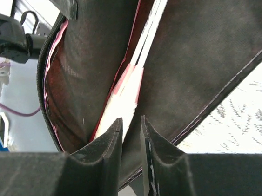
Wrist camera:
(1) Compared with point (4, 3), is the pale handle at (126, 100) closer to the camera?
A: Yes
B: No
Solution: A
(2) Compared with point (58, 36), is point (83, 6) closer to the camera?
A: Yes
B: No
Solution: A
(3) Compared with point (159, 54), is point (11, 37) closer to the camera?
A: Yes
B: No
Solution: B
